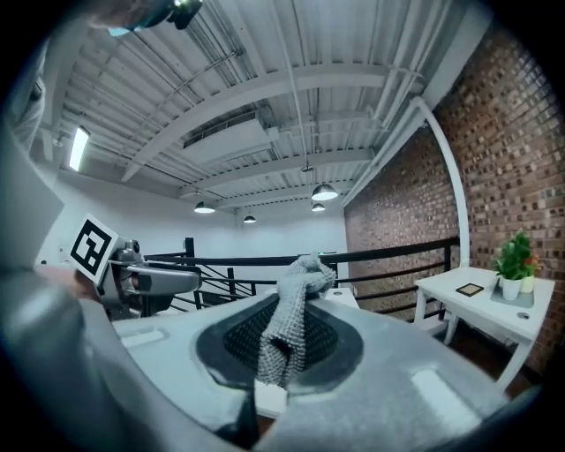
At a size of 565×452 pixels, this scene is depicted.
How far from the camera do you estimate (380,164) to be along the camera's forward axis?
226.1 centimetres

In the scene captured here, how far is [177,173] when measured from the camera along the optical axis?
2873 mm

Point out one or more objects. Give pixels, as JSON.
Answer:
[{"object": "cloth", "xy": [300, 290]}]

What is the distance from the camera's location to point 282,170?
2971 mm

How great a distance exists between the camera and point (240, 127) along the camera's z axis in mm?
1552

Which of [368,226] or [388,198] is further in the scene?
[368,226]

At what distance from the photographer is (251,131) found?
5.377 ft

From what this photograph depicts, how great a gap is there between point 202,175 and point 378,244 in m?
5.008

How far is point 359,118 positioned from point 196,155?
2744mm

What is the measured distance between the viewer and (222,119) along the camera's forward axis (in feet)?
5.341

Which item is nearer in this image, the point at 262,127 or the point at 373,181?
the point at 262,127

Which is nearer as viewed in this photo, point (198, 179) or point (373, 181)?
point (373, 181)

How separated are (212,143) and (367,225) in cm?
418.2

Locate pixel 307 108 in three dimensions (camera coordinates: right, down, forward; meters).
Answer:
(0.353, -1.811, 1.590)

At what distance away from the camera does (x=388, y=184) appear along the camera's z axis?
2166 millimetres

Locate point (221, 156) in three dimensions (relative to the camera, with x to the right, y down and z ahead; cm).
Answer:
(-115.2, -130.8, 213.2)

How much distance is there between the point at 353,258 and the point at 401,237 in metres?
1.772

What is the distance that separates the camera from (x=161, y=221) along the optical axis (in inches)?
122.84
